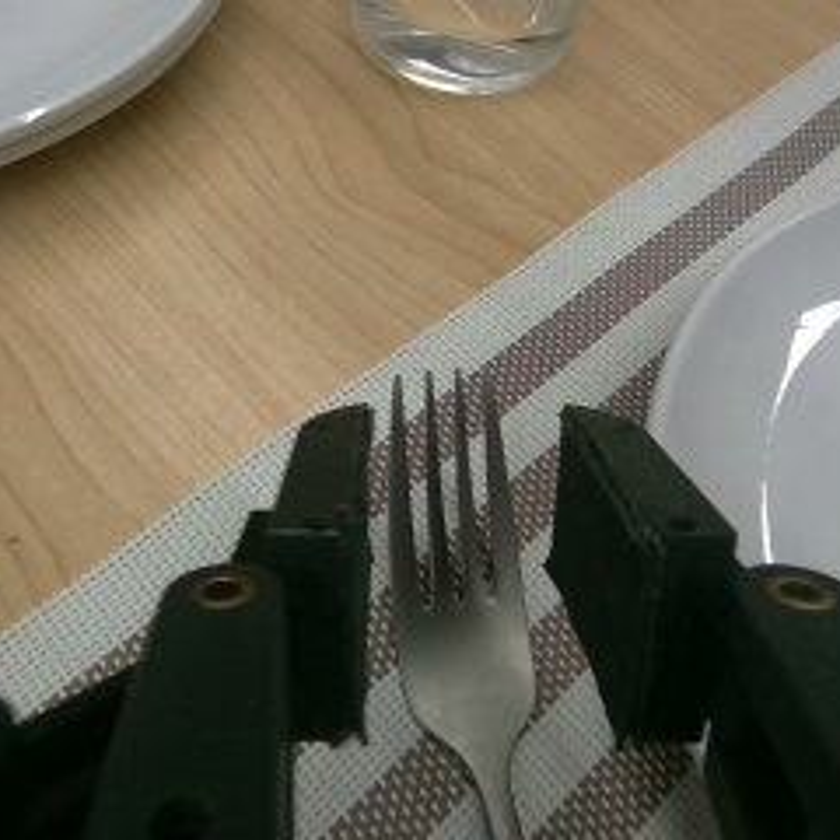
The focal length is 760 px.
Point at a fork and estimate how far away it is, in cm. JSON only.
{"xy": [460, 603], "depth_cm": 12.9}
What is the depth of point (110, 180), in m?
0.18
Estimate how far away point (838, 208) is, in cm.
17.0
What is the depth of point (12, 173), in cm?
17.8
